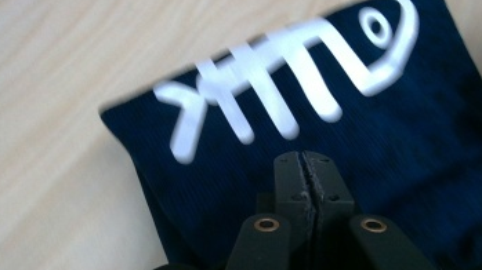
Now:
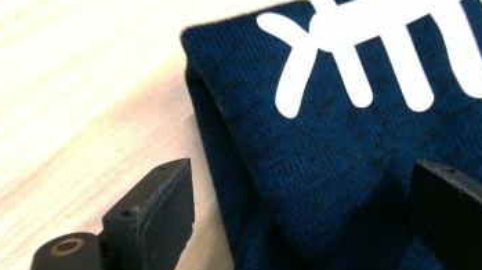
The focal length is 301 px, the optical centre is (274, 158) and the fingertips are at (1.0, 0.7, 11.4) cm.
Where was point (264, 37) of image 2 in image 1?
[160, 105]
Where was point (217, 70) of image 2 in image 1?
[126, 139]
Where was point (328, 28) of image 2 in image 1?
[211, 84]
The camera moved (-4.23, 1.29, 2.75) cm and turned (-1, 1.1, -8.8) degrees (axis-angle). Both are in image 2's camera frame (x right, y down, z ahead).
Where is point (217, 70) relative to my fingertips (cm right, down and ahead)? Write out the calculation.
In image 1: (126, 139)
Lens distortion: small
Corrected for the turn = (126, 139) rotated by (1, -1.1, 8.8) degrees = (124, 110)
Disparity in x = 124 − 217 = -93 px
Pixels from centre = 124 − 274 = -150 px
Depth = (focal length × move right − pixels from centre × move ahead) / disparity = (301 × (-4.23) − (-150) × 2.75) / (-93) = (-1273.23 − (-412.5)) / (-93) = -860.73 / (-93) = 9.3 cm
Right of the camera = (x − centre x) × depth / focal length = (217 − 274) × 9.3 / 301 = -1.8 cm
Down from the camera = (y − centre y) × depth / focal length = (70 − 158) × 9.3 / 301 = -2.7 cm
Offset = (right, down, depth) − fingertips = (-1.8, -2.7, 9.3) − (1.0, 0.7, 11.4) = (-2.8, -3.4, -2.1) cm
Between the fingers? no
